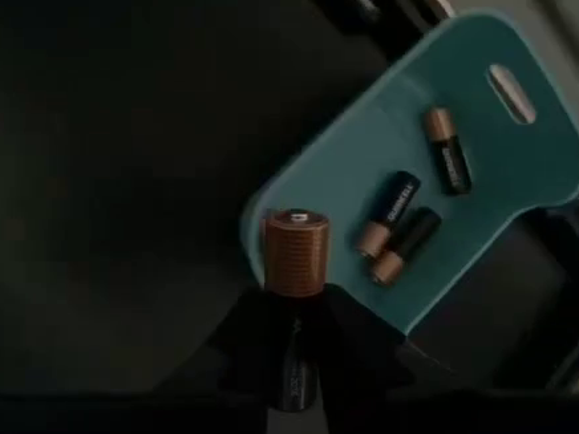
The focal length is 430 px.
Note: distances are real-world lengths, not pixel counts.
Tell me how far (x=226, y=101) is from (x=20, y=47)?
0.320ft

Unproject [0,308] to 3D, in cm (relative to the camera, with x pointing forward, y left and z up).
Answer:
(18.7, 13.5, -4.3)

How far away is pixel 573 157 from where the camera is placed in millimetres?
218

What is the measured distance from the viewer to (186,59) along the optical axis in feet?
0.688

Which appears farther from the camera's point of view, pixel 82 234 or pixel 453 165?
pixel 453 165

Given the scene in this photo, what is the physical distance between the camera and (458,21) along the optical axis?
7.36 inches

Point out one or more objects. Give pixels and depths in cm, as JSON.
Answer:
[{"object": "dark battery", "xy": [294, 259], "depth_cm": 9.4}, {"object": "teal bin", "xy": [477, 157], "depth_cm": 25.1}]

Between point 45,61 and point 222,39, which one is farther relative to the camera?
point 222,39

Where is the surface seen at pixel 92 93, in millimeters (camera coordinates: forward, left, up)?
(196, 93, 58)

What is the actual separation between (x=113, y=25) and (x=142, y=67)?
0.074 feet

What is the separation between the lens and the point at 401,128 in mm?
247

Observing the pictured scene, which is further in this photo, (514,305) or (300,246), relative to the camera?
(514,305)

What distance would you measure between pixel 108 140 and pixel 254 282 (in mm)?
103

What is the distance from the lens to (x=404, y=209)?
24.2cm

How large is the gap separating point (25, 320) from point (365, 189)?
0.607 feet

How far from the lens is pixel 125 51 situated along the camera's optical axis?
0.200 meters

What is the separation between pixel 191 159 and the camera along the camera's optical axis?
0.213 metres

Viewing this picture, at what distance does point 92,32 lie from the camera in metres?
0.194
